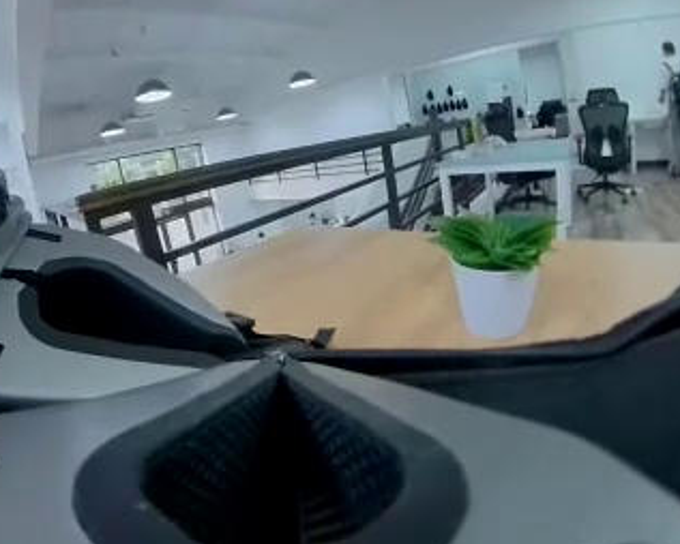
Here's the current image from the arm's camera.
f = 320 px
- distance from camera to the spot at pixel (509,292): 0.35 m
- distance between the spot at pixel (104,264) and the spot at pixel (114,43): 5.79 m
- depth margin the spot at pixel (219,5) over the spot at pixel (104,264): 3.53 m
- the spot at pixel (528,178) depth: 3.00 m
